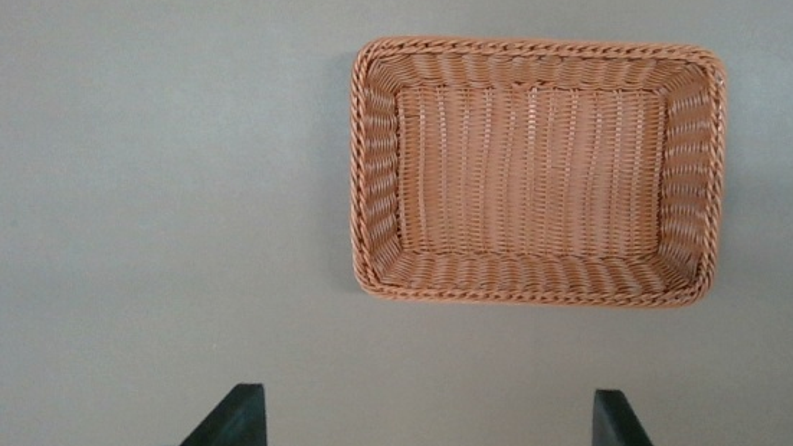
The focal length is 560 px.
the brown wicker basket at (528, 170) width ... 0.24 m
est. length of the brown wicker basket at (528, 170) ... 0.35 m
the brown wicker basket at (528, 170) range from camera ... 0.58 m
